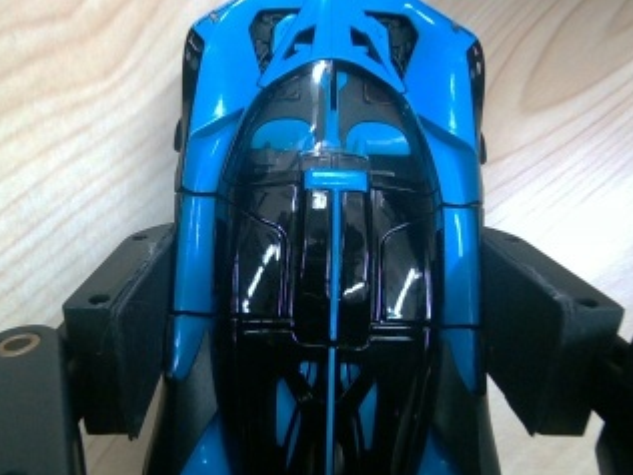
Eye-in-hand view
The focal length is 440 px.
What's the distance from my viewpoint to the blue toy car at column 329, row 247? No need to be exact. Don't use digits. seven centimetres
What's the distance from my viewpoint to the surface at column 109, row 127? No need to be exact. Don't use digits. twelve centimetres
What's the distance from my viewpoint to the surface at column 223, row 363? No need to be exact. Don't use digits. seven centimetres
